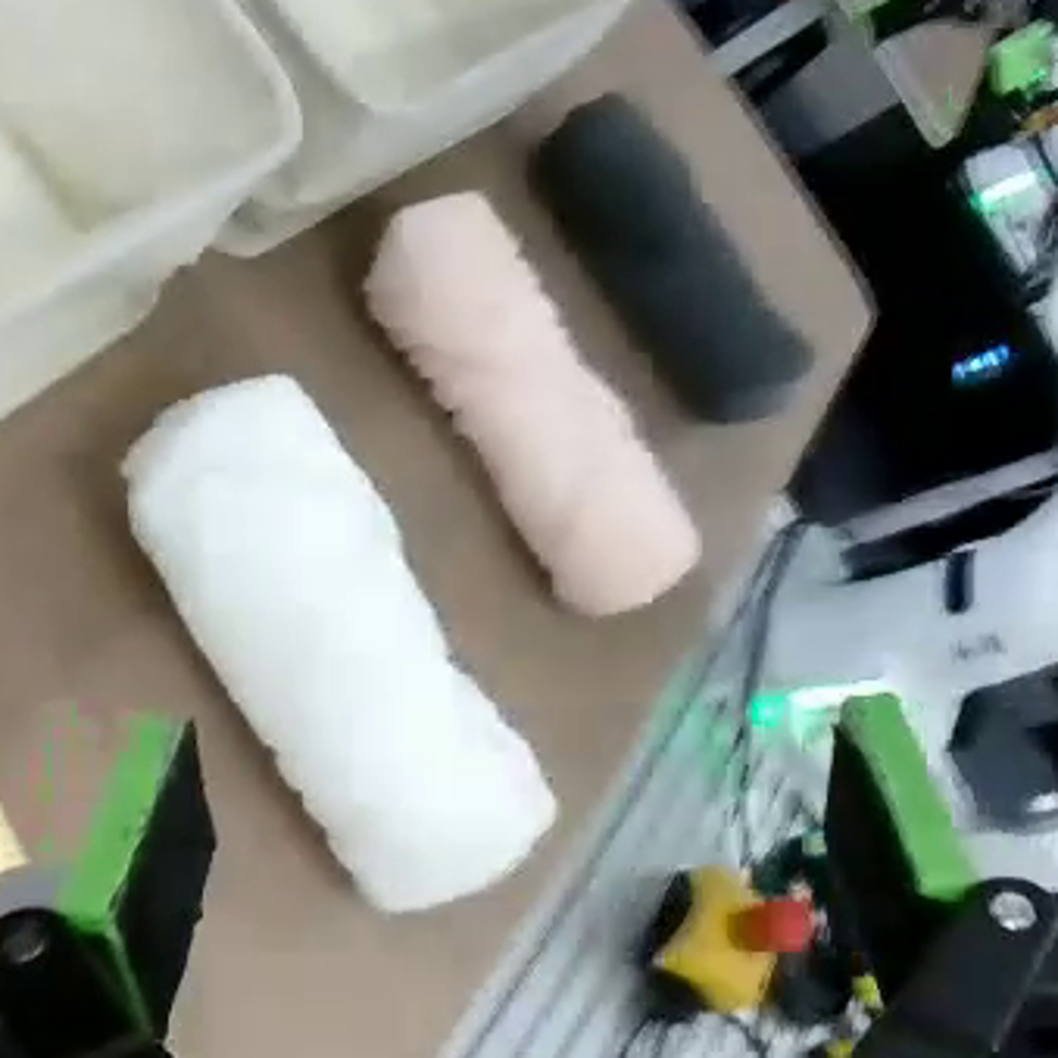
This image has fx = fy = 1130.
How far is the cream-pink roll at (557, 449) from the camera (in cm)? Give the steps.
Real span ~ 21.3 cm
Opposite edges: (404, 214), (655, 598)
Span in the image = sqrt((655 - 404)**2 + (598 - 214)**2) = 459 px
Distance from the camera = focal length * real span / span in the image = 1130 * 21.3 / 459 = 52.4 cm
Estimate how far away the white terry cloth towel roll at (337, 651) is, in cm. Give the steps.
Real span ~ 20.7 cm
Opposite edges: (190, 401), (478, 891)
Span in the image = sqrt((478 - 190)**2 + (891 - 401)**2) = 568 px
Distance from the camera = focal length * real span / span in the image = 1130 * 20.7 / 568 = 41.2 cm
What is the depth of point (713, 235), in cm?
64.5
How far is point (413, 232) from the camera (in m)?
0.504
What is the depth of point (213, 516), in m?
0.375
